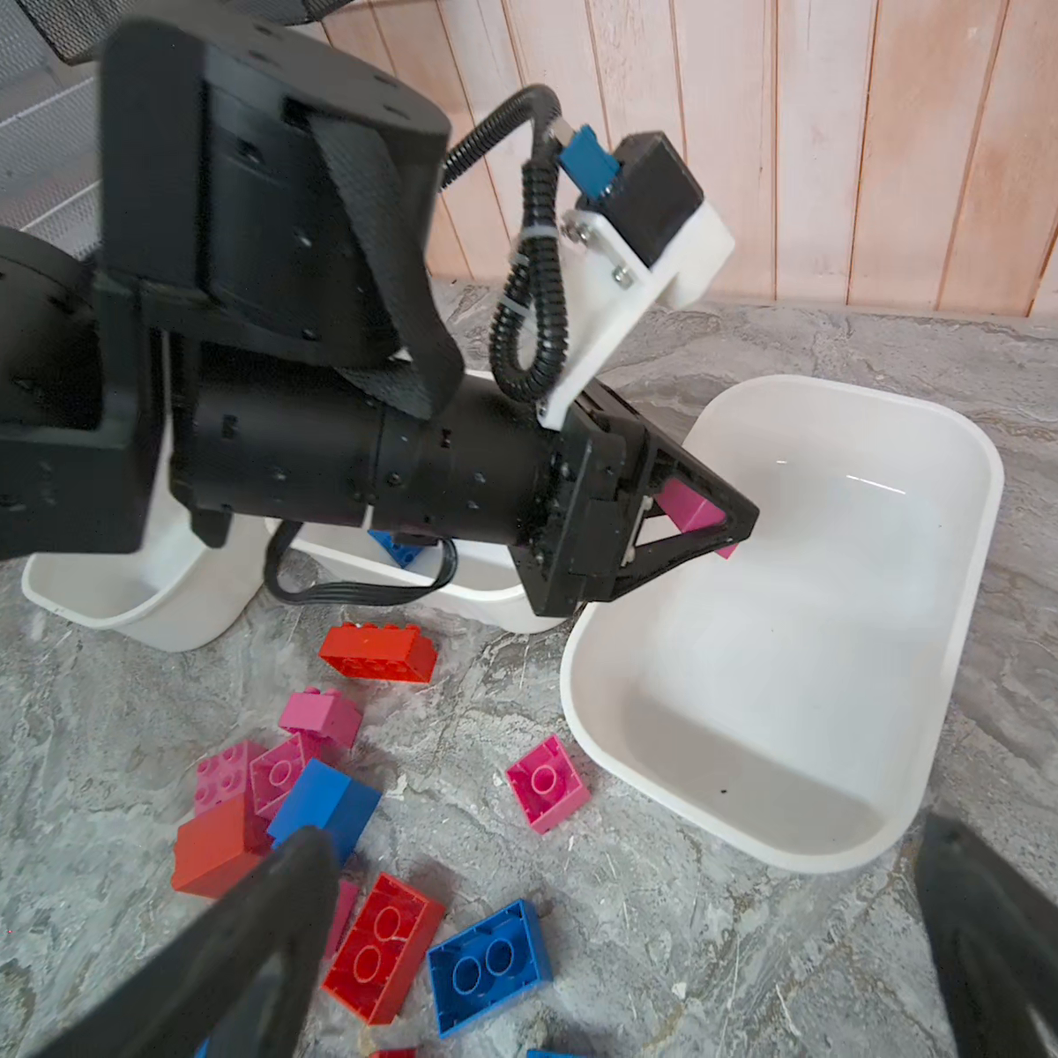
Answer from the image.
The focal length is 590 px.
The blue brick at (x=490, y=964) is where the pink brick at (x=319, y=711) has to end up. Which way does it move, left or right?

Right

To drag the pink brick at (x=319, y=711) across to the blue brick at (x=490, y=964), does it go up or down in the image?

Down

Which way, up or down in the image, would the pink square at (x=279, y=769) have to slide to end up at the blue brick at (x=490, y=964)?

Down

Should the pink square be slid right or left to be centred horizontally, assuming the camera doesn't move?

Right

